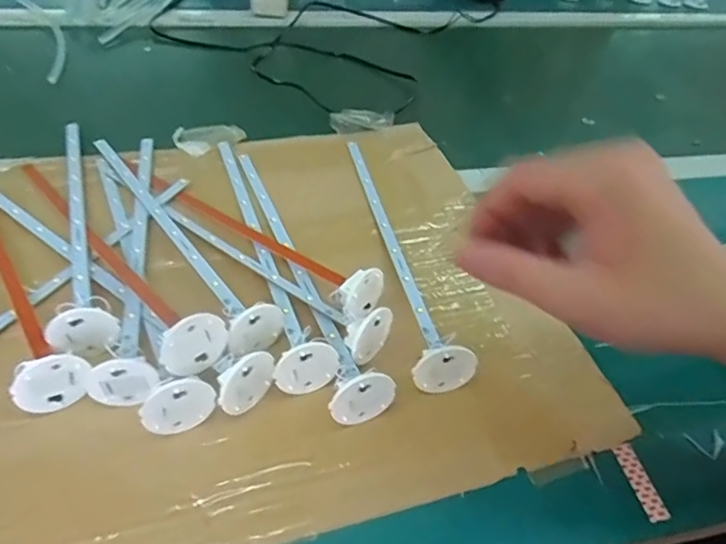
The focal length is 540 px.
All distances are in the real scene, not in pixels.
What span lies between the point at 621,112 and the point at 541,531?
631mm

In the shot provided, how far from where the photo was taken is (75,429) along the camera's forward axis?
0.301 meters

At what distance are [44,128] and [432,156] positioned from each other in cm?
39.3

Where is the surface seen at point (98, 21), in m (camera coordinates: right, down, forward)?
(-0.363, -0.344, 0.742)

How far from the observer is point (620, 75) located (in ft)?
2.629

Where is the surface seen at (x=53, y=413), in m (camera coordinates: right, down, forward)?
(-0.174, 0.079, 0.303)

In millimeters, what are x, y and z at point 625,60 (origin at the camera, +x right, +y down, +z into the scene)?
(395, -318, 811)

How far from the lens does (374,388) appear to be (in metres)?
0.300

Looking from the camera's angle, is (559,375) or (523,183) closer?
(523,183)

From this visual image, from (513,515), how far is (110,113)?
54.5cm

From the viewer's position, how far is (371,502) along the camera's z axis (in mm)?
303

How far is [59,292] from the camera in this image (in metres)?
0.362

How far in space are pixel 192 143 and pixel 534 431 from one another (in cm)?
38.8

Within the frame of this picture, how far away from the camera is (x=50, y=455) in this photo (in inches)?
11.37

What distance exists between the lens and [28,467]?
28.2 cm

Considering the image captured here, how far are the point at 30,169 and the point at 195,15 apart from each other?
0.423 metres

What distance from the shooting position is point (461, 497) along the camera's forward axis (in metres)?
0.294

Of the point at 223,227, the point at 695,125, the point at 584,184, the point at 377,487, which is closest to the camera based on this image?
the point at 584,184

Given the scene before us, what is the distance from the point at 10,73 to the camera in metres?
0.612

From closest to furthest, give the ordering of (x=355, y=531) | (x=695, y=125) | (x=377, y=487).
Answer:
(x=355, y=531) → (x=377, y=487) → (x=695, y=125)

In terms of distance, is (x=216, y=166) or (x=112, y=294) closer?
(x=112, y=294)

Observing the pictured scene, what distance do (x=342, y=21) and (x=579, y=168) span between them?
676 mm
